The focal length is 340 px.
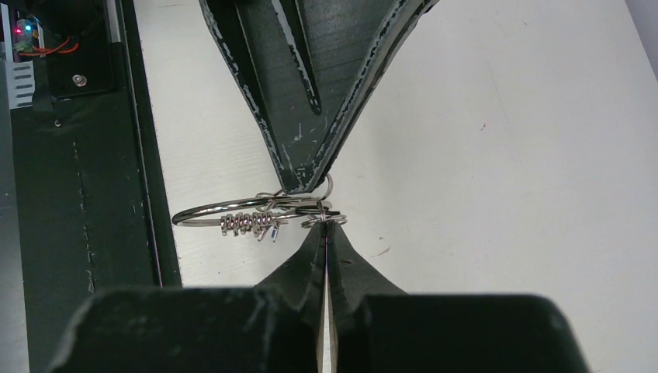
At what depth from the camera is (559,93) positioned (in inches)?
18.38

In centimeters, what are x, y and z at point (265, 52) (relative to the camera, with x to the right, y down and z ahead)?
(-2.2, -4.8, 11.7)

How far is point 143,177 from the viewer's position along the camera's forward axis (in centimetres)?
38.5

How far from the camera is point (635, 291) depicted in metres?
0.428

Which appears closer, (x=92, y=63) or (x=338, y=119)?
(x=338, y=119)

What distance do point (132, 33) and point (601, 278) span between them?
2.201 ft

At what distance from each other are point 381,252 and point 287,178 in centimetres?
28.7

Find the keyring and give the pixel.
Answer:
[225, 208]

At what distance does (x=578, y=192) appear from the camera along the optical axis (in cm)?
44.4

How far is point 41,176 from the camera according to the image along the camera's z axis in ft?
1.214

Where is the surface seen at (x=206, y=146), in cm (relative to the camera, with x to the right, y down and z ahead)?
(-14.7, -5.1, 39.8)

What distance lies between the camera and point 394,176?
16.46 inches

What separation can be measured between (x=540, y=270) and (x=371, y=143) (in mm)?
267

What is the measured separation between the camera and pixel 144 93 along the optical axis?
1.317ft

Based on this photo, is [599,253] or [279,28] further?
[599,253]

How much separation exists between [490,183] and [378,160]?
5.90 inches

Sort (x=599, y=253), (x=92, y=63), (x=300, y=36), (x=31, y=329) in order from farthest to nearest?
(x=599, y=253), (x=92, y=63), (x=31, y=329), (x=300, y=36)

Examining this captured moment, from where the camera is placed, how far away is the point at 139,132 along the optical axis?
1.289 ft
